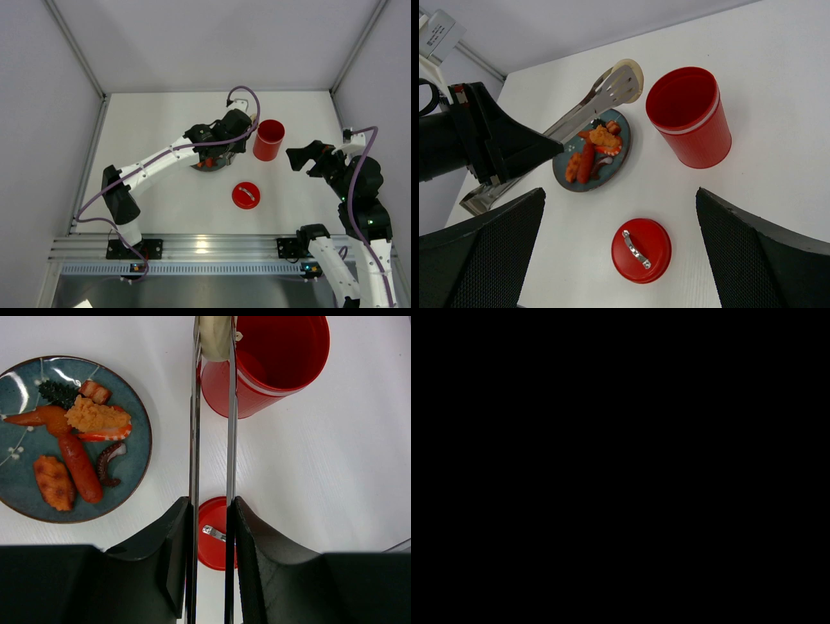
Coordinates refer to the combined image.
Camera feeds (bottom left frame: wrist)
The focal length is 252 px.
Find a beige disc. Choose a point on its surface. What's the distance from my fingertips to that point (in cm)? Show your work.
Where the fingertips would meet: pixel (210, 502), depth ≈ 14.9 cm
Beige disc: pixel (215, 335), depth ≈ 15.2 cm
Ahead = object depth - fingertip depth = 15.2 - 14.9 = 0.3 cm
Right of the fingertips ≈ 0.3 cm
Down from the fingertips ≈ -10.1 cm
Total distance = √(ahead² + right² + down²) = √(0.3² + 0.3² + (-10.1)²) = 10.1 cm
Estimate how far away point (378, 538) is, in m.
0.438
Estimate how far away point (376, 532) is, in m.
0.436
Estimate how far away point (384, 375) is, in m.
0.431
